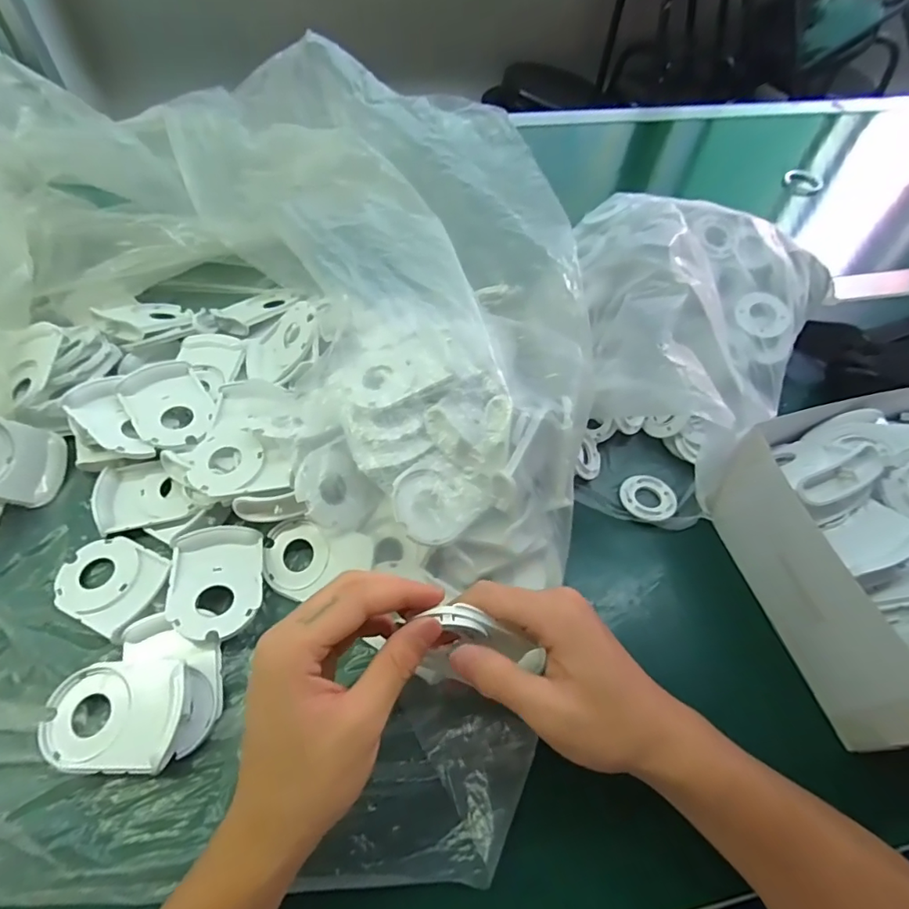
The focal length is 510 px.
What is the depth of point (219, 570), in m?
0.34
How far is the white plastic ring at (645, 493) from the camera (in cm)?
41.8
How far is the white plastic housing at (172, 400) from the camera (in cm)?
40.5
